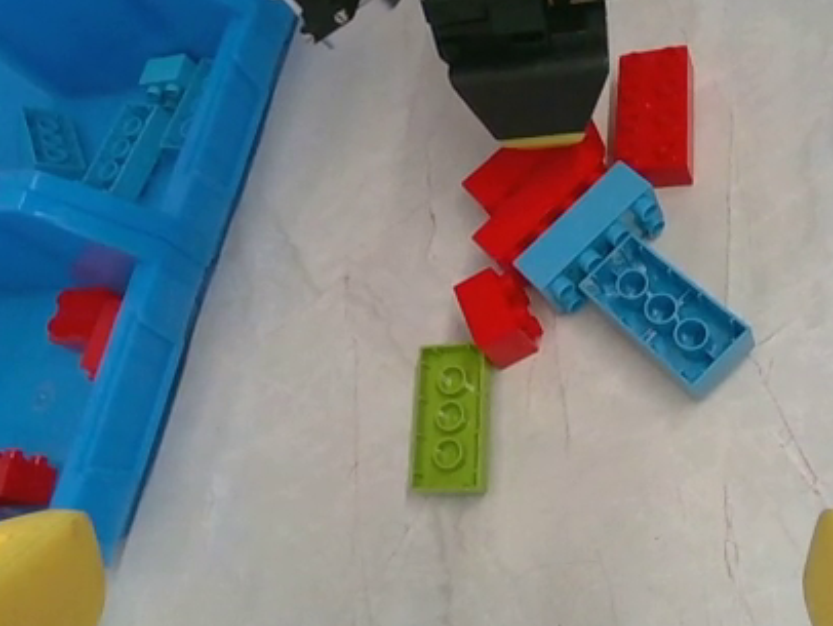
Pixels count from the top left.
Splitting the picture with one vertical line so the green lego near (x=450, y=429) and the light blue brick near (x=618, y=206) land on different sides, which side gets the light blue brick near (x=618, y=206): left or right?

right

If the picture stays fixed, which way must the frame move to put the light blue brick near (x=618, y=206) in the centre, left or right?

right

